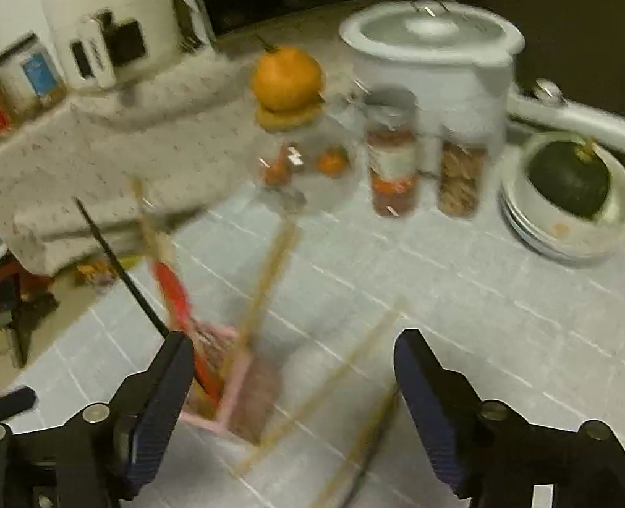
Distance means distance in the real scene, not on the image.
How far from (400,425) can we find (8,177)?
0.75 meters

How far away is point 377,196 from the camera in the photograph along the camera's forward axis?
0.43m

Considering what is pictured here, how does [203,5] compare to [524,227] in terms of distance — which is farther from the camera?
[203,5]

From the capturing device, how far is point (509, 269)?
367 mm

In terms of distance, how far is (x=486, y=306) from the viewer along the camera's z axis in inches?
13.66

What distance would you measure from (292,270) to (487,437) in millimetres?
350

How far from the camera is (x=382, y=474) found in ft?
0.88

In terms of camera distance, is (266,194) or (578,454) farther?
(266,194)

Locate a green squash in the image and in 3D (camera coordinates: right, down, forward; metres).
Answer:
(569,188), at (0.252, -0.060, 0.306)

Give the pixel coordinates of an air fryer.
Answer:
(109, 9)

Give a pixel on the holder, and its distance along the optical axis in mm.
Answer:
[232, 392], 236 mm

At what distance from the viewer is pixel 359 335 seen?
35.5 centimetres

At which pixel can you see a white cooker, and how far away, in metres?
(430, 52), 0.341 metres

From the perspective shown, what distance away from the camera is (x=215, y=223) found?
1.600 ft

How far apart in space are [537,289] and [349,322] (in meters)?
0.20

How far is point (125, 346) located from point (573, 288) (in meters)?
0.49

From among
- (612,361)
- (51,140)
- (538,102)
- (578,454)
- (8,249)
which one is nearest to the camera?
(578,454)

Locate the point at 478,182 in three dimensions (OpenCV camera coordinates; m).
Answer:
(0.184, -0.078, 0.387)

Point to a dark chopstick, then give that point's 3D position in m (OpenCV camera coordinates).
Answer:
(347, 502), at (0.030, 0.200, 0.258)

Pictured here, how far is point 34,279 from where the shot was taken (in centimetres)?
76.5

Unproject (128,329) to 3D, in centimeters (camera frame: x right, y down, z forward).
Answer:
(-21.1, 8.9, 39.9)

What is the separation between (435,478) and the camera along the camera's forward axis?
257 mm
